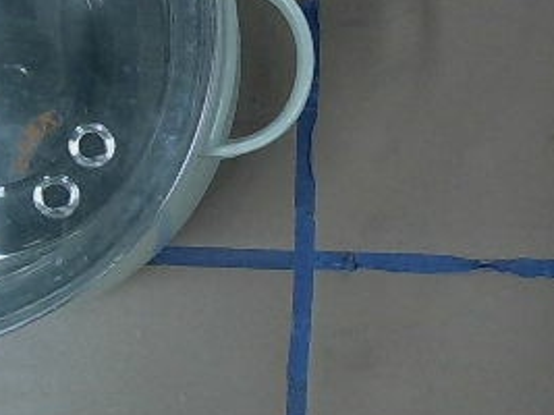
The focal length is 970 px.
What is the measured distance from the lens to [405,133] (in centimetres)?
48.4

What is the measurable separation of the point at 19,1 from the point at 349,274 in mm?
208

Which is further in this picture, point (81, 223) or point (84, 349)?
point (84, 349)

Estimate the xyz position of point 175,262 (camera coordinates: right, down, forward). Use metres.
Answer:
(-0.051, 0.028, 0.486)

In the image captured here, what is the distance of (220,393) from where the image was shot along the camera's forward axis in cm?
48.8

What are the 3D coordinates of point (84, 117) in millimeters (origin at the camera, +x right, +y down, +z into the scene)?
(-77, -36, 385)

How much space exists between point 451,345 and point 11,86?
251 mm

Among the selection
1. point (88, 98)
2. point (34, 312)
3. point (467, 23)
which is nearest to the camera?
point (34, 312)

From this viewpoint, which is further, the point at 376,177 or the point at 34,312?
the point at 376,177

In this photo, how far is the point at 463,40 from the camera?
483 mm

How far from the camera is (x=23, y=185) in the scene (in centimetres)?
38.2

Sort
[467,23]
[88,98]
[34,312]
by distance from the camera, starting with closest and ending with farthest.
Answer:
[34,312] → [88,98] → [467,23]

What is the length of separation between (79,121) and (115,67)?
1.01 inches

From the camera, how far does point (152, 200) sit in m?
0.36

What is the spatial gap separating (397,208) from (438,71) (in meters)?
0.07

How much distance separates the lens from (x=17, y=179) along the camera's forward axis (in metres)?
0.38

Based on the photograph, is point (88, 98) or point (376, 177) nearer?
point (88, 98)

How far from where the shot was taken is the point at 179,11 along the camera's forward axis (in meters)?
0.36

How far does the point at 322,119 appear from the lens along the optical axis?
484mm

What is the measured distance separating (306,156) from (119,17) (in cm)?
13.7

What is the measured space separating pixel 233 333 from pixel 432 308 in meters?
0.10

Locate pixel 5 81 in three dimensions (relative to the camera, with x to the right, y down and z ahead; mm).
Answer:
(-105, -48, 374)

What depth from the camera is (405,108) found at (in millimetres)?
484
